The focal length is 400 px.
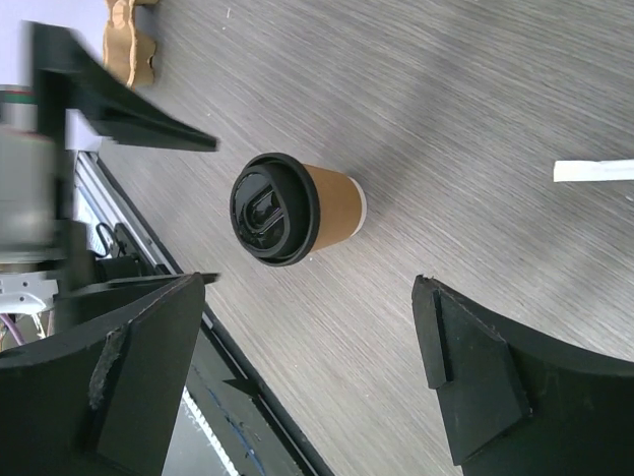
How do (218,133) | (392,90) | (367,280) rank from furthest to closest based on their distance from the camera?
(218,133) → (367,280) → (392,90)

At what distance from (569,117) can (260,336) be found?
0.375m

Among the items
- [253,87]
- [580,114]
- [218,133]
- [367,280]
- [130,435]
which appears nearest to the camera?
[130,435]

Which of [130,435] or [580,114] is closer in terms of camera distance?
[130,435]

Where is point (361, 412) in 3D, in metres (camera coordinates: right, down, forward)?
(0.044, 0.172, 0.391)

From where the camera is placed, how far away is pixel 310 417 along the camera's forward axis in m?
0.437

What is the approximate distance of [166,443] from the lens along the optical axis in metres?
0.117

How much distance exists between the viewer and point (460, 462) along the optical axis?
108mm

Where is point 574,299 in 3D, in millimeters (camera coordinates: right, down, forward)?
(174, 41, 266)

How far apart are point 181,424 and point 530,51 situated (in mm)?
646

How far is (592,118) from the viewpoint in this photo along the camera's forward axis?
251mm

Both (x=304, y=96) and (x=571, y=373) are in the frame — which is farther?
(x=304, y=96)

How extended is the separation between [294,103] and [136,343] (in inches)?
13.99

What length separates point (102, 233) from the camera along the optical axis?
2.372ft

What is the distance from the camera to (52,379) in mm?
66

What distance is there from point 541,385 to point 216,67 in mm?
503

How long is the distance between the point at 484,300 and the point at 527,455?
24.7 centimetres

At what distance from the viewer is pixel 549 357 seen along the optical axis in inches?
2.92

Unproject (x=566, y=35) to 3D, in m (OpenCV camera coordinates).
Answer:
(0.162, -0.132, 0.256)

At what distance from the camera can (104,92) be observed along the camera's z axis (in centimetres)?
19.1

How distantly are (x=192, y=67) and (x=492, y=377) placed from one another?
0.537 meters

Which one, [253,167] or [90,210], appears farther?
[90,210]

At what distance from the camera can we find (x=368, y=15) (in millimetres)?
346
